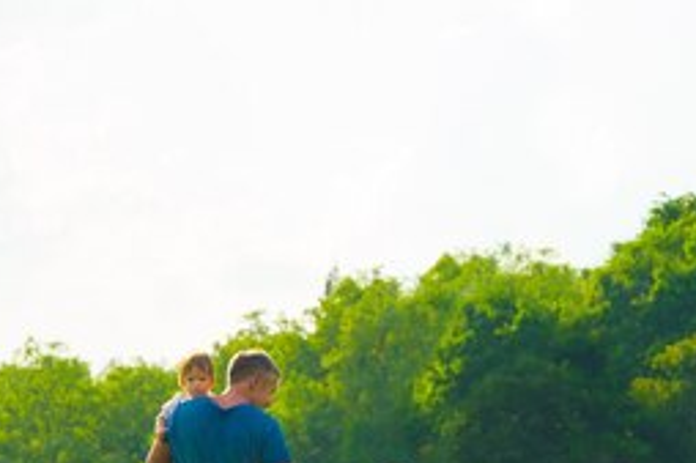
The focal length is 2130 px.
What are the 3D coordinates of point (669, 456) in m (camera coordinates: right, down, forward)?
(10.93, 7.64, 71.79)

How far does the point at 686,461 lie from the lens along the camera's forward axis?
236ft

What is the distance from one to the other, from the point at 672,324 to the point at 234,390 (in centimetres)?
6463

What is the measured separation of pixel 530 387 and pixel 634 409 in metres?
4.12

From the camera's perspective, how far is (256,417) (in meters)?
13.9

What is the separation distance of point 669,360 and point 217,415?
59.3 meters

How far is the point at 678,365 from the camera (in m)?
71.8

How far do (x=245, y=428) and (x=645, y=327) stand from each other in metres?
65.5

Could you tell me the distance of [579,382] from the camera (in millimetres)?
69384

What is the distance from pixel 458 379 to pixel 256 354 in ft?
201

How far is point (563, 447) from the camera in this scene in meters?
68.6

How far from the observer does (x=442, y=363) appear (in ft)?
253

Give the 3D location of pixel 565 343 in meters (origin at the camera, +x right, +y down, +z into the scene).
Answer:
(7.32, 3.78, 71.30)

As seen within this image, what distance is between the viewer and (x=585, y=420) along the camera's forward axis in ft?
227

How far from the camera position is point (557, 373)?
2722 inches

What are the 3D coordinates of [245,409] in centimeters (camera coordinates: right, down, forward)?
(-67, 116, 1393)

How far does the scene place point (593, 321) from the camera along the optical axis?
7900 centimetres

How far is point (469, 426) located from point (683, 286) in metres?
12.6
